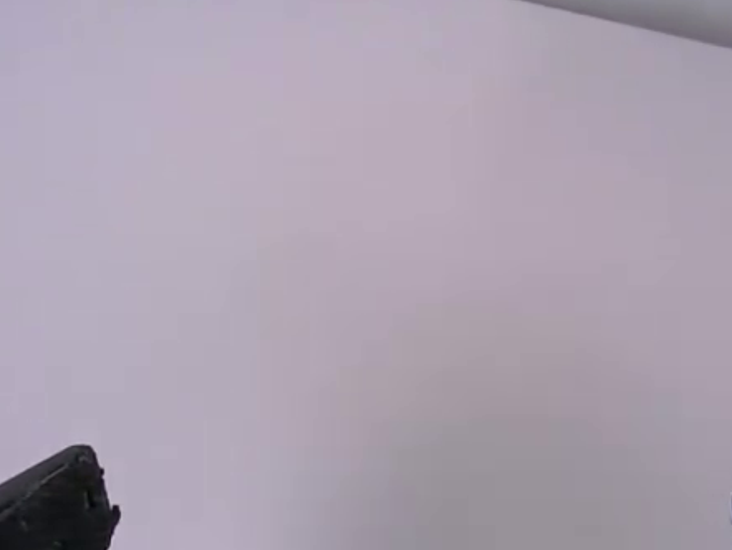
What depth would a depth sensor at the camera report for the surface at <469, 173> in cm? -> roughly 31.1 centimetres
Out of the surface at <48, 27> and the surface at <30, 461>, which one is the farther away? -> the surface at <48, 27>
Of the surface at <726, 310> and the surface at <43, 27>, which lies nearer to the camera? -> the surface at <726, 310>
